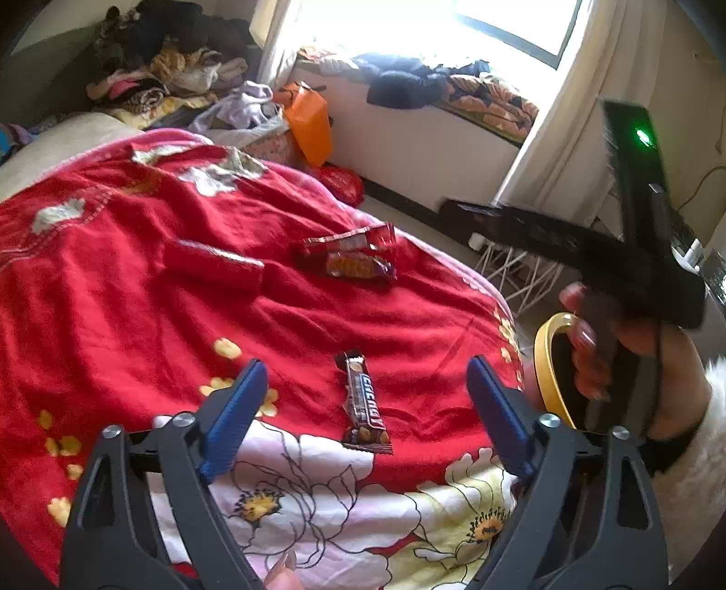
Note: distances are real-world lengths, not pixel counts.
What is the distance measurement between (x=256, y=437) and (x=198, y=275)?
14.5 cm

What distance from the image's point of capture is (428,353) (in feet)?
0.793

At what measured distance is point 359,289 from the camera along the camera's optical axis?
27.6cm

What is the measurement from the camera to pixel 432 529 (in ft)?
0.424

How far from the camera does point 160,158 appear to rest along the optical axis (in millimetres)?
339

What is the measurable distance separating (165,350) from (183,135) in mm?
554

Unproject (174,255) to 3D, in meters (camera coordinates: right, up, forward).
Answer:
(-0.160, 0.033, 0.200)

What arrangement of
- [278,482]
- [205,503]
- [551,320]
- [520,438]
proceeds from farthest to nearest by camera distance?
[551,320]
[278,482]
[520,438]
[205,503]

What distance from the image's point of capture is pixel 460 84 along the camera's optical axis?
1.058 m

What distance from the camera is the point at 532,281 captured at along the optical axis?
40.60 inches

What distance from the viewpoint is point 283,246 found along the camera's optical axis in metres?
0.270

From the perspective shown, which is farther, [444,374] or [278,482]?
[444,374]

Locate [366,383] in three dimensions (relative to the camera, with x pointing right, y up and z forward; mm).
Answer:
(2, -60, 186)

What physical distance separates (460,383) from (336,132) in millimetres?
1617

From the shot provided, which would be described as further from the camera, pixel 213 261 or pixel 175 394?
pixel 213 261

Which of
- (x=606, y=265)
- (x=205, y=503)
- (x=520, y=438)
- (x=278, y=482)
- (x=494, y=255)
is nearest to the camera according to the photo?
(x=205, y=503)

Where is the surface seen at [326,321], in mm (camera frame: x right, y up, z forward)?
(-30, -22, 232)

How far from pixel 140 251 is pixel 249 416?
0.232m

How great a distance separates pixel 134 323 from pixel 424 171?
4.949ft

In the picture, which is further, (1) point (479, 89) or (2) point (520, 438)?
(1) point (479, 89)

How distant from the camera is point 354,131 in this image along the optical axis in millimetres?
1414

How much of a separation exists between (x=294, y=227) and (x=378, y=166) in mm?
1391

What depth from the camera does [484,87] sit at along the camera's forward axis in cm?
102.0
